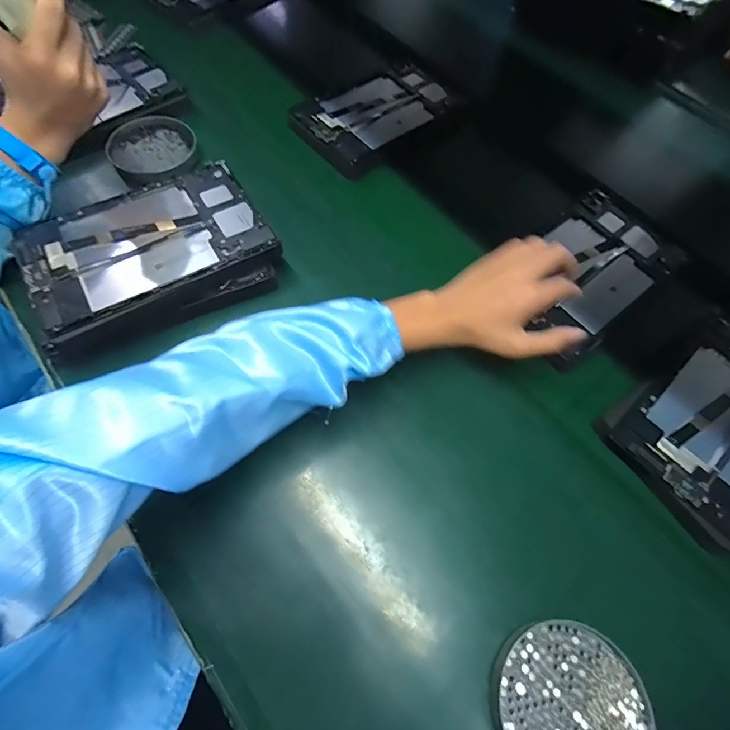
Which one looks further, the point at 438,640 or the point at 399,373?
the point at 399,373

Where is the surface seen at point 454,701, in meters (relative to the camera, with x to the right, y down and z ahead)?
(0.070, 0.263, 0.321)

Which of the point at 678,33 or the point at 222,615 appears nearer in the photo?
the point at 222,615

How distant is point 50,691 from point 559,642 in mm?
345

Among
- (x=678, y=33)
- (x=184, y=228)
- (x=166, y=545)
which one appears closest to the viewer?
(x=166, y=545)

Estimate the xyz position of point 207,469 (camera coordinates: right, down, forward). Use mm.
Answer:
(-109, 73, 285)

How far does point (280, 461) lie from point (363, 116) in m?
0.524

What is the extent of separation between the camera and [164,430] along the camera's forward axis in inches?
9.56

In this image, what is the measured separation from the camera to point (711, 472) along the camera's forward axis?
397mm

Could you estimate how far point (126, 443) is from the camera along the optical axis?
0.756 ft

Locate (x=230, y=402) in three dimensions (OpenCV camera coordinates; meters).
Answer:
(-0.088, 0.024, 0.268)

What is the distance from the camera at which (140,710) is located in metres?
0.264

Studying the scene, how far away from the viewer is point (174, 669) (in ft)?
1.032

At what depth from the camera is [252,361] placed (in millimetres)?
296

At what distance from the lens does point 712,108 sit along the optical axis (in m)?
0.789

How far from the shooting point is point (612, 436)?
0.411 meters

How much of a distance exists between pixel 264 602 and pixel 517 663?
209mm

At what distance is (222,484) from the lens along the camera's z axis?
385 millimetres

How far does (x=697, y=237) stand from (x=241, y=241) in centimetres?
108.6

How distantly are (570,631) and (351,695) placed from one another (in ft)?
0.604

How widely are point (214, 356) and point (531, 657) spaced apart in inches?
13.47

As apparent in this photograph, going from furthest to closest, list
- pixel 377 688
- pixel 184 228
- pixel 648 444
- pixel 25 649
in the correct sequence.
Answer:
pixel 184 228 > pixel 648 444 > pixel 377 688 > pixel 25 649

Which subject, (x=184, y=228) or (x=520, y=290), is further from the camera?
(x=184, y=228)
